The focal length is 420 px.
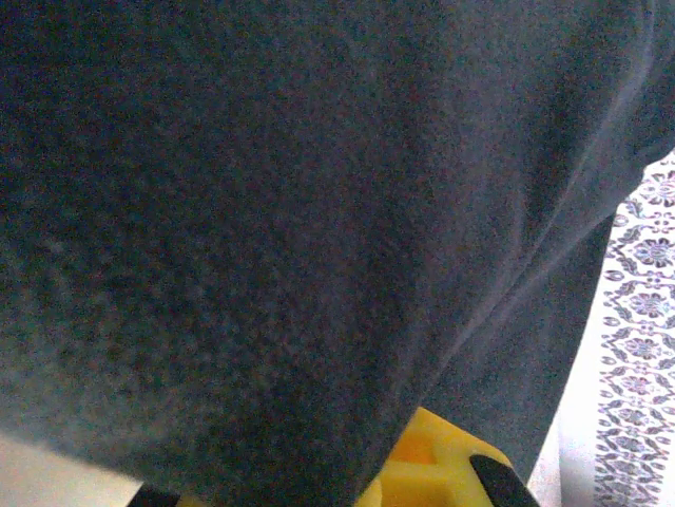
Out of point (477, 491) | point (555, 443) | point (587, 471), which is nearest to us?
point (477, 491)

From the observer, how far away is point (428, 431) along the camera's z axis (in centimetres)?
7.1

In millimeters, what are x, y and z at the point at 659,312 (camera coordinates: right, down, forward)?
(289, 48, 361)

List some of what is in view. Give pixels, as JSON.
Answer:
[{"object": "dark cloth", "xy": [316, 211]}]

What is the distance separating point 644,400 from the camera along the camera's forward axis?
436mm

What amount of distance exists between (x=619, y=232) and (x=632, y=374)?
182 millimetres

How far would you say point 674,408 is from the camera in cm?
42.2

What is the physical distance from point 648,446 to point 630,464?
0.057 m

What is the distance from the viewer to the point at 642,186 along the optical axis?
302 millimetres

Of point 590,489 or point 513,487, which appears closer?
point 513,487

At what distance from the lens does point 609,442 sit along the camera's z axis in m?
0.511

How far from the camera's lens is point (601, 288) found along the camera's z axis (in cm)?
37.7

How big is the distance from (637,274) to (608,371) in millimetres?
142

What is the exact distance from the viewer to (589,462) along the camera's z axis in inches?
21.97

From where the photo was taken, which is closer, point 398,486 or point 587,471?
point 398,486

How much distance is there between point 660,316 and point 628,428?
193 millimetres

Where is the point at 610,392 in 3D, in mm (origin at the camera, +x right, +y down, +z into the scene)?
(311, 150, 456)

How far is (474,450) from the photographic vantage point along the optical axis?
65mm
